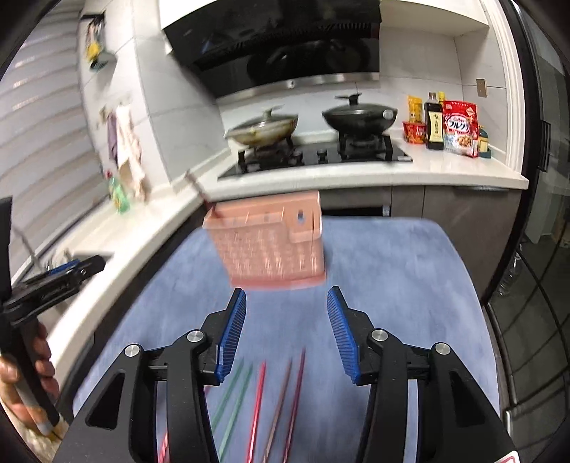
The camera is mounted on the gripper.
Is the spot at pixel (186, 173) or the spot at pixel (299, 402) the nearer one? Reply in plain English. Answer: The spot at pixel (299, 402) is closer to the camera.
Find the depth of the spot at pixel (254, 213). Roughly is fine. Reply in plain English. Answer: The camera is 38 cm from the spot at pixel (254, 213).
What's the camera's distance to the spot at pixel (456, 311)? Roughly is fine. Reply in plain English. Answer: Approximately 26 cm.
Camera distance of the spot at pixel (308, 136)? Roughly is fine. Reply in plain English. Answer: The depth is 111 cm.
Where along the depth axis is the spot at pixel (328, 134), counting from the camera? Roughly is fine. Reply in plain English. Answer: That's 107 cm.
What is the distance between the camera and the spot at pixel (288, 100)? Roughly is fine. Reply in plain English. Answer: About 102 cm from the camera.
